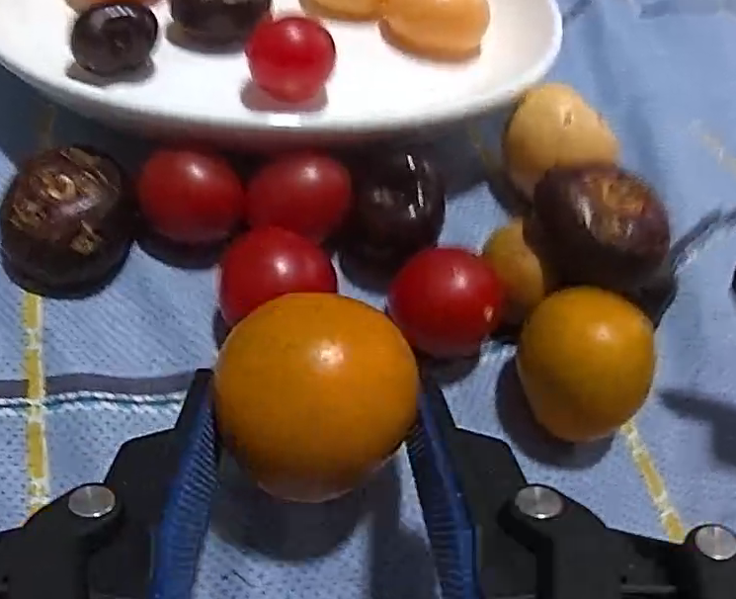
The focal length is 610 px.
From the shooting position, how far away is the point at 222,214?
16.0 centimetres

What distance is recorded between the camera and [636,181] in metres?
0.158

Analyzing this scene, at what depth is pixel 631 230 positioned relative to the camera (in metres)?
0.146

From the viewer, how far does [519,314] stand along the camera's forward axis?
0.161m

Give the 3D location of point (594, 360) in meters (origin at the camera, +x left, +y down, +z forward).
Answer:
(-0.053, 0.015, 0.135)

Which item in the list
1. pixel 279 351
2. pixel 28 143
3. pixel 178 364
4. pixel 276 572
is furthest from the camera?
pixel 28 143

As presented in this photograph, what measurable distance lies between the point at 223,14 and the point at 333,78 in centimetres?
4.8

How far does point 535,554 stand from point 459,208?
141 mm

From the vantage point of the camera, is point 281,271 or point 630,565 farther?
point 281,271

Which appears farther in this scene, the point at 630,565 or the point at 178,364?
the point at 178,364

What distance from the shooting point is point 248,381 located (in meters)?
0.100

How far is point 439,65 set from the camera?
236 mm

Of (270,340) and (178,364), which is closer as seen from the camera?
(270,340)

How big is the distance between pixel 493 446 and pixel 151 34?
0.175m

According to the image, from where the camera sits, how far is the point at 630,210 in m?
0.149

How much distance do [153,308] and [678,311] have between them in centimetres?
16.3

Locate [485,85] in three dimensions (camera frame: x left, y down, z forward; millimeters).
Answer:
(-47, -82, 225)

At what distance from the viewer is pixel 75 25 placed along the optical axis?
6.90 inches

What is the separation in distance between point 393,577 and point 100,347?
0.092m

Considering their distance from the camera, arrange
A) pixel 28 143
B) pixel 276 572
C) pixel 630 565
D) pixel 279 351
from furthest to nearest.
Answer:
pixel 28 143, pixel 276 572, pixel 279 351, pixel 630 565

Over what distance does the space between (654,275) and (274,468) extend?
11.0cm

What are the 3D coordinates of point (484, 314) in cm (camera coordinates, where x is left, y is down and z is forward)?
(-2.9, 0.4, 14.8)

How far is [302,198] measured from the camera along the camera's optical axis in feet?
0.522
